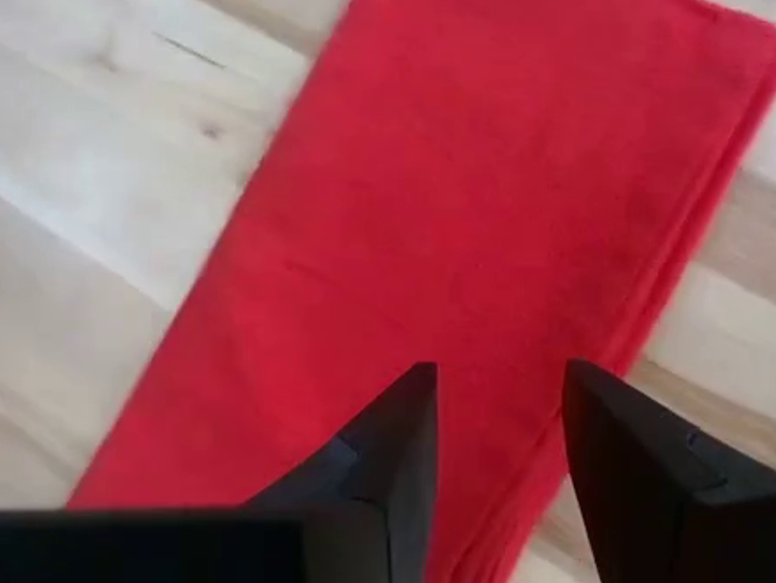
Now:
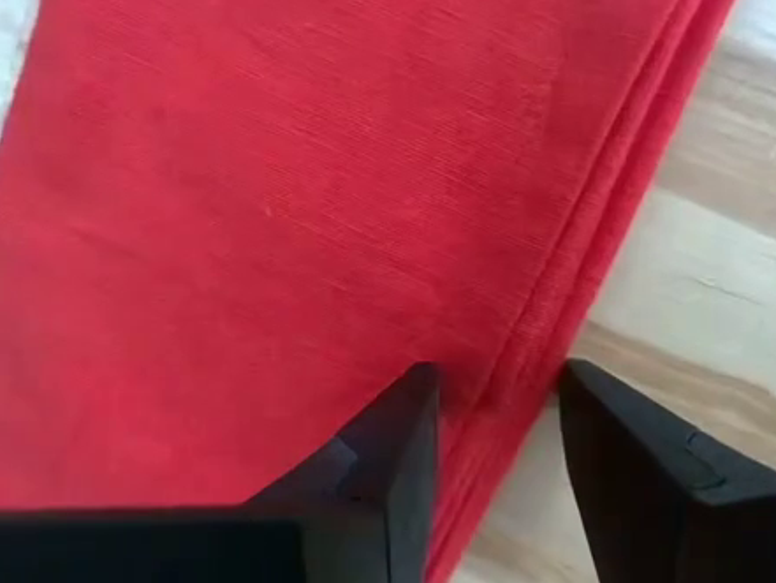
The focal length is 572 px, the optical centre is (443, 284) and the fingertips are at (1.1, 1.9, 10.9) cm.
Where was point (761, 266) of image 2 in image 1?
out of view
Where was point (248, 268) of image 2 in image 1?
[408, 295]
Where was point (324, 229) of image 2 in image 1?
[469, 271]
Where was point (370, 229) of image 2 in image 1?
[502, 274]
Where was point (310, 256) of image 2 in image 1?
[455, 289]
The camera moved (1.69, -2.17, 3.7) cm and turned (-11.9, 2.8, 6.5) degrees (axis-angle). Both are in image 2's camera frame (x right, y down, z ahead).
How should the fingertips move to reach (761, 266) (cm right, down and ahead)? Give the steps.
Same point in image 1: out of view, so can't triangulate
Depth ≈ 9.3 cm
Right of the camera = (x - centre x) * depth / focal length = (761 - 443) * 9.3 / 572 = 5.2 cm
Down from the camera = (y - centre y) * depth / focal length = (266 - 284) * 9.3 / 572 = -0.3 cm
From the fingertips = (right, down, depth) - fingertips = (5.2, -0.3, 9.3) - (1.1, 1.9, 10.9) = (4.1, -2.2, -1.6) cm
Between the fingers? no
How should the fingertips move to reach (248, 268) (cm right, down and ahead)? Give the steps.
Same point in image 1: (408, 295)
Lens distortion: small
Without the rotation = (408, 295) rotated by (11.9, -2.8, -6.5) degrees = (374, 181)
Parallax in x = 374 - 248 = 126 px
Pixels from centre = 374 - 443 = -69 px
Depth = (focal length * move right - pixels from centre * move ahead) / parallax = (572 * 1.69 - (-69) * 3.7) / 126 = (966.68 - (-255.3)) / 126 = 1221.98 / 126 = 9.7 cm
Right of the camera = (x - centre x) * depth / focal length = (248 - 443) * 9.7 / 572 = -3.3 cm
Down from the camera = (y - centre y) * depth / focal length = (268 - 284) * 9.7 / 572 = -0.3 cm
From the fingertips = (right, down, depth) - fingertips = (-3.3, -0.3, 9.7) - (1.1, 1.9, 10.9) = (-4.4, -2.2, -1.2) cm
Between the fingers? no
